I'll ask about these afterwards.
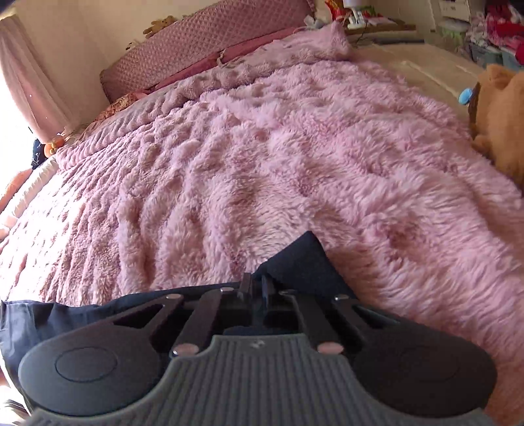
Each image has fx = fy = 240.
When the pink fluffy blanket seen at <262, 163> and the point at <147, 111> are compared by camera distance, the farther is the point at <147, 111>.
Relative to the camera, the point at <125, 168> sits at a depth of 48.1 centimetres.
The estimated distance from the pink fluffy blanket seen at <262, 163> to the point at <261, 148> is 3.3 centimetres.
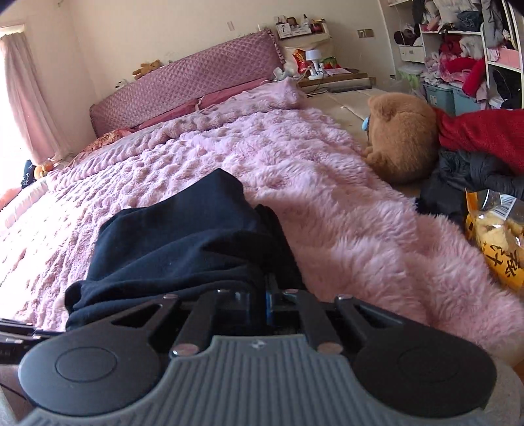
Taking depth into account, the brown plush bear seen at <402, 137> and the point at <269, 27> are 220.0 centimetres apart.
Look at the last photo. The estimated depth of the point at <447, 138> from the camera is 23.2 centimetres.
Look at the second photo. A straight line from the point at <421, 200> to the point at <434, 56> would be 200.1 centimetres long.
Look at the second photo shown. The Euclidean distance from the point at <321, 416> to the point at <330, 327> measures 3.4 centimetres.
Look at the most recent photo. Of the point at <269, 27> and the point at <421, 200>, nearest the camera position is the point at <421, 200>.
